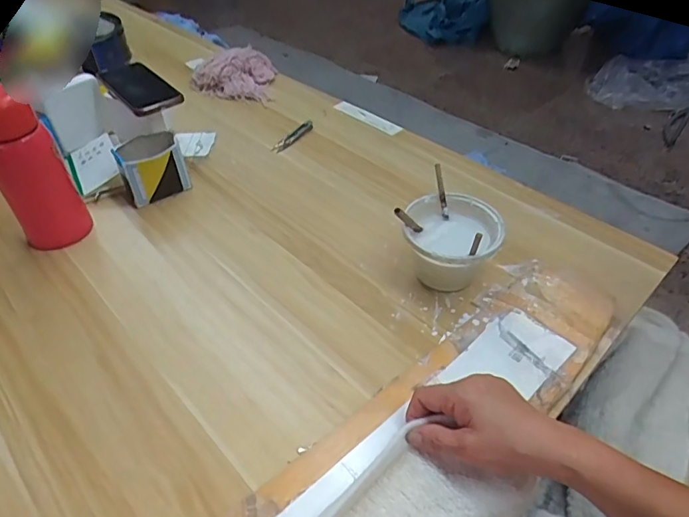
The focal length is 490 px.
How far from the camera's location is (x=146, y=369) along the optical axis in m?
0.50

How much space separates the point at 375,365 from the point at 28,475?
1.072ft

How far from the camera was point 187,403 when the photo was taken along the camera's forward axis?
477 mm

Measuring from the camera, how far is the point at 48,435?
1.492 feet

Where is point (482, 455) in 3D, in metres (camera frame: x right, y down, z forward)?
(0.108, 0.155, 0.385)

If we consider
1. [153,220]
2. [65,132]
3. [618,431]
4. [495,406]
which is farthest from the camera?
[65,132]

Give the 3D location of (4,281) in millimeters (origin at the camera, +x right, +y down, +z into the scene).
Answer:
(-411, 28, 593)

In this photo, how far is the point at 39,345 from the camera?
525 millimetres

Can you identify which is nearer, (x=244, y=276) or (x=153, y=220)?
(x=244, y=276)

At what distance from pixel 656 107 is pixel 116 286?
97.44 inches

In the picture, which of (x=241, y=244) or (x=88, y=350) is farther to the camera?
(x=241, y=244)

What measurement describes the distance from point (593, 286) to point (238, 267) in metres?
0.43

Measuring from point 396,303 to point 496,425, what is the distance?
0.682 feet

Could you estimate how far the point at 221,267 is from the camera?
605 millimetres

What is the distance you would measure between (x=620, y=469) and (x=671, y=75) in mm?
2448

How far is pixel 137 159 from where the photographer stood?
2.166 ft

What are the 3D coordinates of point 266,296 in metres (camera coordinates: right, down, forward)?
(-0.092, 0.045, 0.574)

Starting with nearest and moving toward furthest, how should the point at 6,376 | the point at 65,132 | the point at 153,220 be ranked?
the point at 6,376 → the point at 153,220 → the point at 65,132

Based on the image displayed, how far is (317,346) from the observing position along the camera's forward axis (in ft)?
1.72

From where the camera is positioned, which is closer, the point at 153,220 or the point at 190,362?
the point at 190,362

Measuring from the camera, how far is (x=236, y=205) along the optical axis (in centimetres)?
69.9

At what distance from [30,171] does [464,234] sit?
517 millimetres

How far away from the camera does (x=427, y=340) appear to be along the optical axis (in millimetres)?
527
